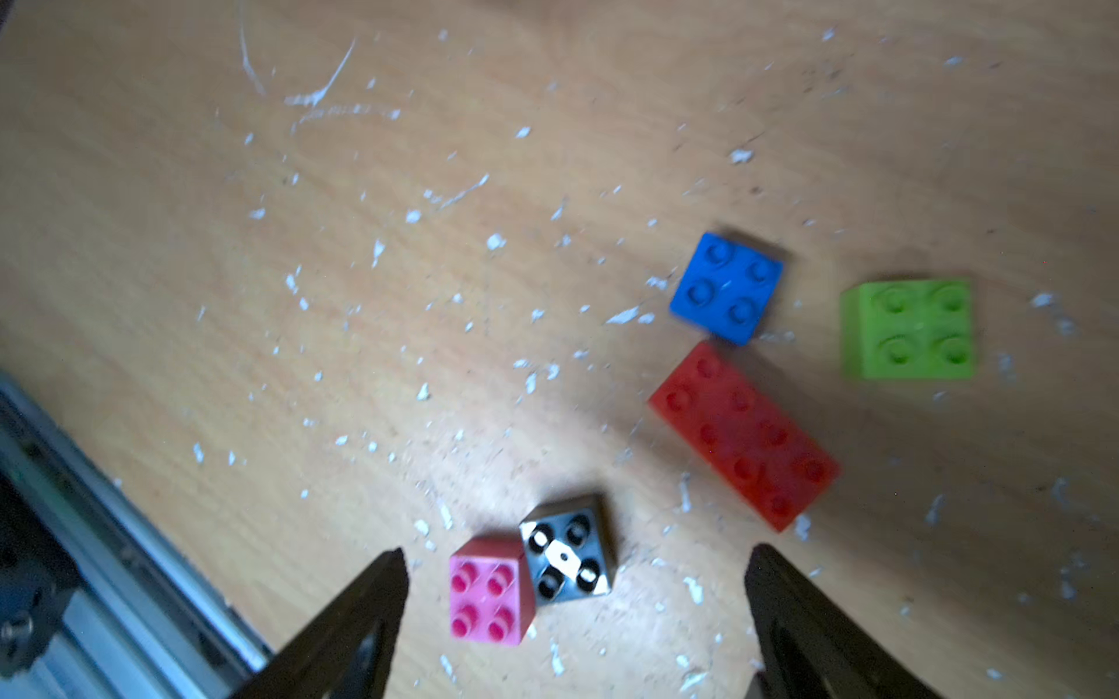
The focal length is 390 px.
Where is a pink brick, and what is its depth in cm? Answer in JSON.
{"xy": [491, 583], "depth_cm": 16.1}
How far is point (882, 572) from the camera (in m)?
0.146
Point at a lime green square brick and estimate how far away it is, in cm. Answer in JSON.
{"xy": [907, 321], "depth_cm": 13.3}
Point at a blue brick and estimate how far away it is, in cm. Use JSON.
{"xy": [728, 282], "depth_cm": 14.8}
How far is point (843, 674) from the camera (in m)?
0.062
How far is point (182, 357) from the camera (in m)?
0.238
